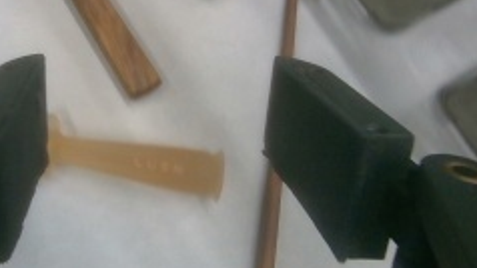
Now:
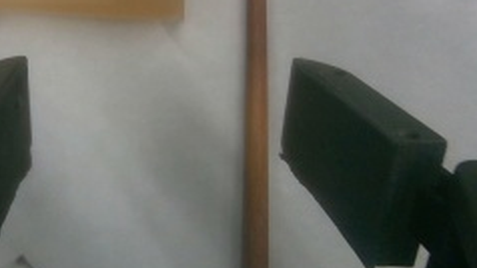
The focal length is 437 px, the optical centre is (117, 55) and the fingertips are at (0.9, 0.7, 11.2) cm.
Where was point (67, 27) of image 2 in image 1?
[119, 183]
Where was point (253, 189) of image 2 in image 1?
out of view
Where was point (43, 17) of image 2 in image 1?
[101, 171]
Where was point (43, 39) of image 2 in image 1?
[99, 190]
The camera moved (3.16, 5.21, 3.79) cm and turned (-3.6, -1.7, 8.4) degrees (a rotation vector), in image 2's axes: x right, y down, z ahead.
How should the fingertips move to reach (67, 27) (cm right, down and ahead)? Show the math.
In image 1: (119, 183)
Lens distortion: small
Without the rotation = (119, 183) rotated by (3.6, 1.7, -8.4) degrees = (148, 151)
Disparity in y = 151 - 27 = 124 px
Pixels from centre = 151 - 55 = 96 px
Depth = (focal length * move down - pixels from centre * move ahead) / disparity = (437 * 5.21 - 96 * 3.79) / 124 = (2276.77 - 363.84) / 124 = 1912.93 / 124 = 15.4 cm
Right of the camera = (x - centre x) * depth / focal length = (67 - 117) * 15.4 / 437 = -1.8 cm
Down from the camera = (y - centre y) * depth / focal length = (27 - 55) * 15.4 / 437 = -1.0 cm
From the fingertips = (right, down, depth) - fingertips = (-1.8, -1.0, 15.4) - (0.9, 0.7, 11.2) = (-2.7, -1.7, 4.2) cm
Between the fingers? no
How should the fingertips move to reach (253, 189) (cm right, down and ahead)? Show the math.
In image 1: out of view, so can't triangulate
Depth by eye ~ 13.6 cm
Right of the camera = (x - centre x) * depth / focal length = (253 - 117) * 13.6 / 437 = 4.2 cm
Down from the camera = (y - centre y) * depth / focal length = (189 - 55) * 13.6 / 437 = 4.2 cm
From the fingertips = (right, down, depth) - fingertips = (4.2, 4.2, 13.6) - (0.9, 0.7, 11.2) = (3.3, 3.5, 2.4) cm
Between the fingers? no
